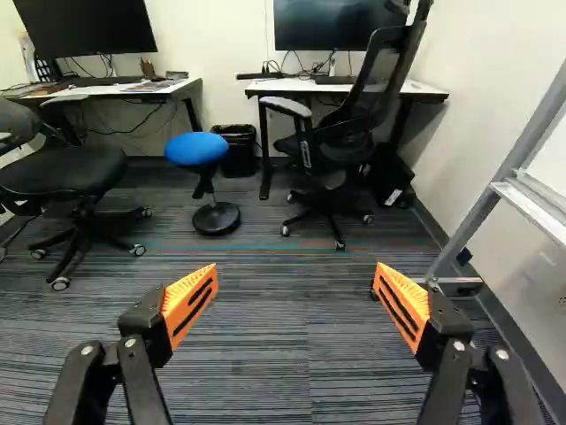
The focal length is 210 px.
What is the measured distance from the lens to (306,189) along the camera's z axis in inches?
71.69

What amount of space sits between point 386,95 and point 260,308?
1114 millimetres

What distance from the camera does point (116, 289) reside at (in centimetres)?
110.5

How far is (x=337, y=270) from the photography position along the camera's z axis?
120.8 cm

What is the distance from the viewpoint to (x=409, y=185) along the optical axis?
165.4cm

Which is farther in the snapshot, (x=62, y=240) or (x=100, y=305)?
(x=62, y=240)

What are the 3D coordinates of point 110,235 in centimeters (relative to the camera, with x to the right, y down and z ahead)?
(-110.7, 8.7, 128.8)

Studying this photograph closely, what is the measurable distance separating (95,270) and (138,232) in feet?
1.061

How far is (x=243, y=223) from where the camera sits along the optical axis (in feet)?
4.968

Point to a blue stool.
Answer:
(196, 149)

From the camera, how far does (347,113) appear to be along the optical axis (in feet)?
2.961

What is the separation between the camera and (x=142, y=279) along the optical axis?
115.2 centimetres

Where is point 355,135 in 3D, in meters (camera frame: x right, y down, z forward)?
(0.325, -0.433, 1.063)

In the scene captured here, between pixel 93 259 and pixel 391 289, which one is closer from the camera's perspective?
pixel 391 289

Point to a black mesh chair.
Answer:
[323,143]

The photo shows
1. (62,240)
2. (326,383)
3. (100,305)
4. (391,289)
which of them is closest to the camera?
(391,289)

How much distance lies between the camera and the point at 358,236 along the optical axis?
1.417 metres

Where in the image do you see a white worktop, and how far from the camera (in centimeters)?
(265, 86), 129.5 centimeters

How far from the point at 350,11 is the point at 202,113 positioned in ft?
4.355

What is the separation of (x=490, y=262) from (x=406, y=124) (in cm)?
122.8
